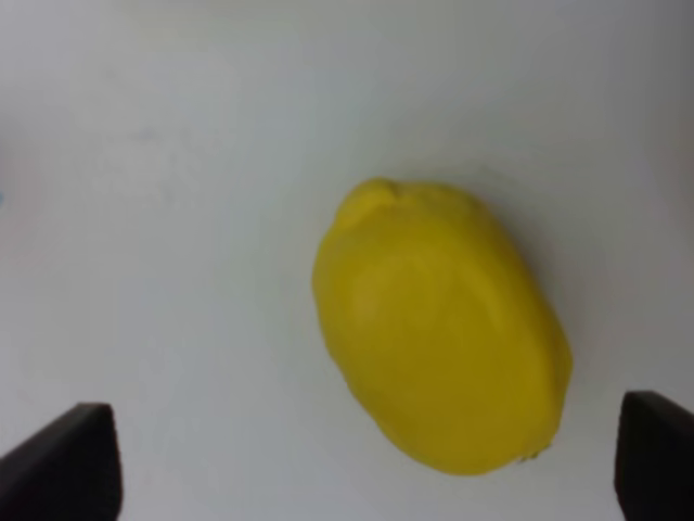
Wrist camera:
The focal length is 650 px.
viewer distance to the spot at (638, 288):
21.9 centimeters
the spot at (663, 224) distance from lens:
21.4 centimeters
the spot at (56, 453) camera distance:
9.8 centimeters
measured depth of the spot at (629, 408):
11.3 centimeters
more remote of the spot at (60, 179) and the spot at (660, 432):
The spot at (60, 179)
